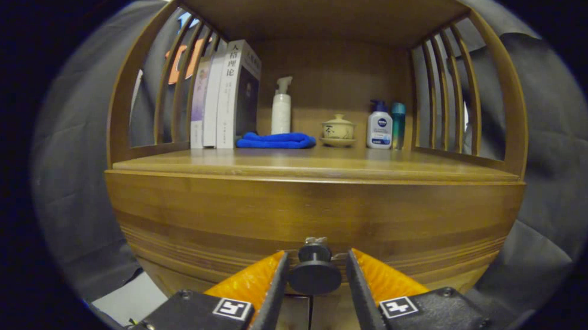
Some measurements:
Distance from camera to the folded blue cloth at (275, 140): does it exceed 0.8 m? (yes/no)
No.
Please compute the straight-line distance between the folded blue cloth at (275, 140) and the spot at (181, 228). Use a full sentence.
The distance of the folded blue cloth at (275, 140) from the spot at (181, 228) is about 0.308 m.
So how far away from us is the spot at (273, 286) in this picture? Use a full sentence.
Measured from the camera, the spot at (273, 286) is 0.089 m away.
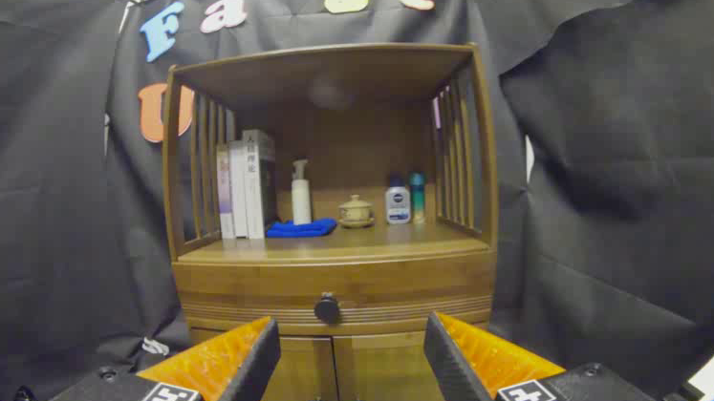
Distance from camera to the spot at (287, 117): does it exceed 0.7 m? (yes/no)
Yes.
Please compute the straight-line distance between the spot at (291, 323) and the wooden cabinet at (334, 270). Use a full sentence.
The distance of the spot at (291, 323) from the wooden cabinet at (334, 270) is about 0.131 m.
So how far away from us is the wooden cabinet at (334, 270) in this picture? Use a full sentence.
Measured from the camera, the wooden cabinet at (334, 270) is 0.479 m away.
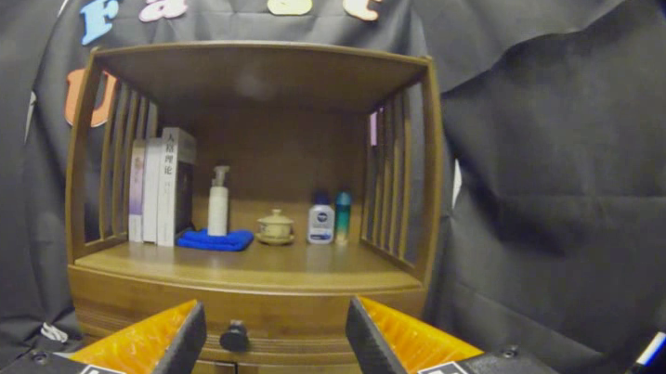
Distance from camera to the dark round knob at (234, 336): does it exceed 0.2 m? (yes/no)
Yes.
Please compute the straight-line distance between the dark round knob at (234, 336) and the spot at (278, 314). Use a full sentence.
The distance of the dark round knob at (234, 336) from the spot at (278, 314) is about 0.071 m.
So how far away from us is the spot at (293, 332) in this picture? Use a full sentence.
Measured from the camera, the spot at (293, 332) is 0.376 m away.
